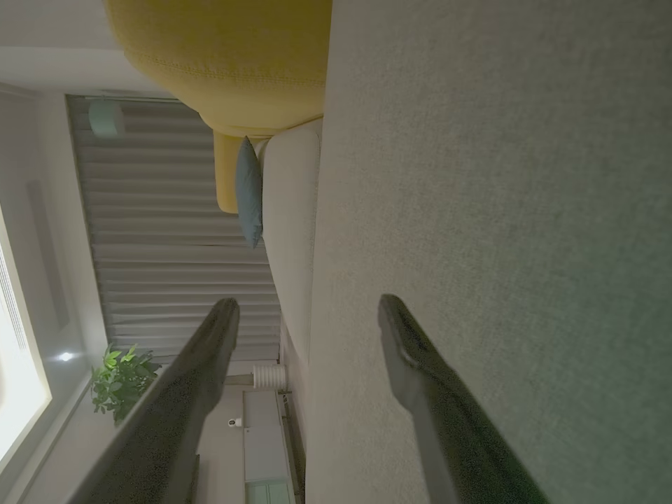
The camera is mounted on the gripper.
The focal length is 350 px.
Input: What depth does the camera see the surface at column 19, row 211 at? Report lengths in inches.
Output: Somewhere near 110.4 inches.
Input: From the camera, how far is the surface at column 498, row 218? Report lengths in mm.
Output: 141 millimeters, roughly.
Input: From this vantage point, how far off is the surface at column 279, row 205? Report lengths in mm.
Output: About 943 millimeters.
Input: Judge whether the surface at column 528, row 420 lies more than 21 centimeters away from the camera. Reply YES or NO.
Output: NO
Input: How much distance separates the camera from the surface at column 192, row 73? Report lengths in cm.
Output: It's about 51.2 centimeters away.
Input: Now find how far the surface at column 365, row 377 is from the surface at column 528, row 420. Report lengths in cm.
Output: My estimate is 13.8 centimeters.
